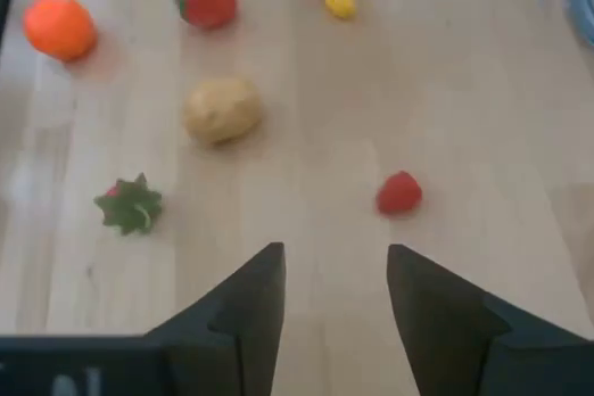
(1) Is the red berry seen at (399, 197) narrower than 4.8cm or not? (yes/no)
Solution: Yes
(2) With the wrist camera held in place, toward which side should the red berry be moved to centre it horizontally in the image?
Solution: Left
